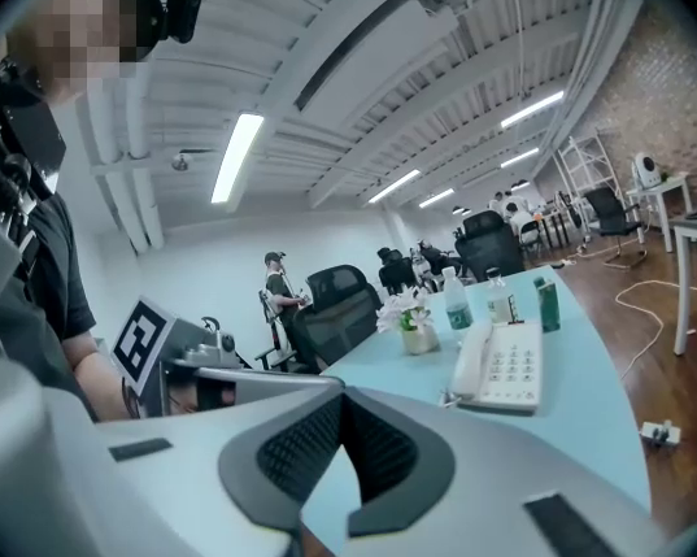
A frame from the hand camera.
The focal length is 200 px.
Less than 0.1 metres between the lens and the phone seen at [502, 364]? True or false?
false
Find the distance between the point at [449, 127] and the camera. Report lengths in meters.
3.00 metres
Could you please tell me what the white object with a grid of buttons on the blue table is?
It is a corded desk telephone.
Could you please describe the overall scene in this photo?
This is a wide, fisheye-style view of an open workspace with white ceiling beams, strip lights and a wooden floor. A pale blue table with several items on it stands in front of the gripper, with black mesh office chairs nearby. Several people are standing or sitting around the room.
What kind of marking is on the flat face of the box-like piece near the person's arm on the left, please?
A blocky black-and-white square marker
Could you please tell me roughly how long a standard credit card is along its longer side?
A standard credit card is about 8.6 centimetres long.
